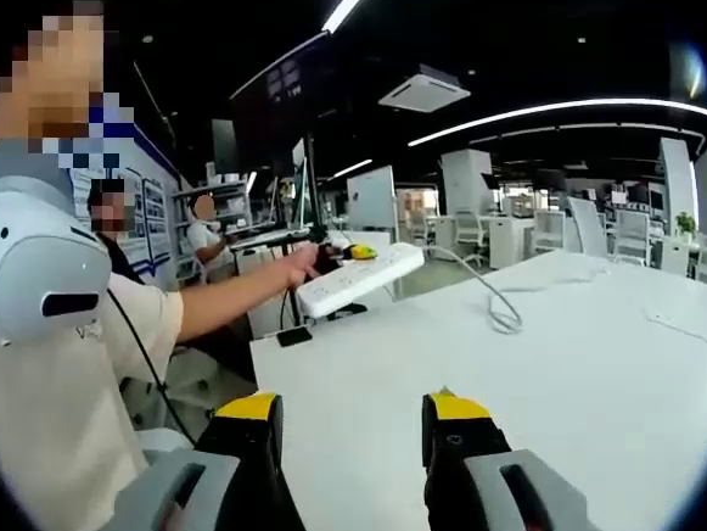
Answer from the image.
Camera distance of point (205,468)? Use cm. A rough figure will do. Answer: It's about 5 centimetres away.
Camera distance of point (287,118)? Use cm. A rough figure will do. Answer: It's about 83 centimetres away.
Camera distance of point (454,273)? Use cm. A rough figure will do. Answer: It's about 347 centimetres away.
